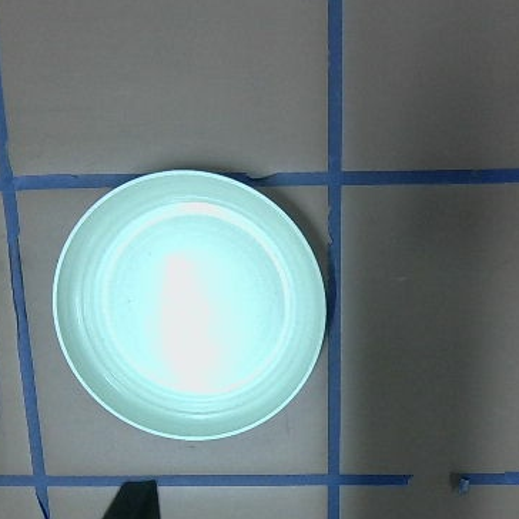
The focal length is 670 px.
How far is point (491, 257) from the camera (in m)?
0.488
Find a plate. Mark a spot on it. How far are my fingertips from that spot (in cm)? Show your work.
Where the fingertips would meet: at (359, 497), depth ≈ 15.9 cm
Plate: at (190, 291), depth ≈ 49.1 cm
Ahead = object depth − fingertip depth = 49.1 − 15.9 = 33.2 cm
Right of the fingertips ≈ -10.0 cm
Down from the fingertips ≈ -7.1 cm
Straight-line distance = √(ahead² + right² + down²) = √(33.2² + (-10.0)² + (-7.1)²) = 35.4 cm
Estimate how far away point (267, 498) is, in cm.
53.7
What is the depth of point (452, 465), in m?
0.528
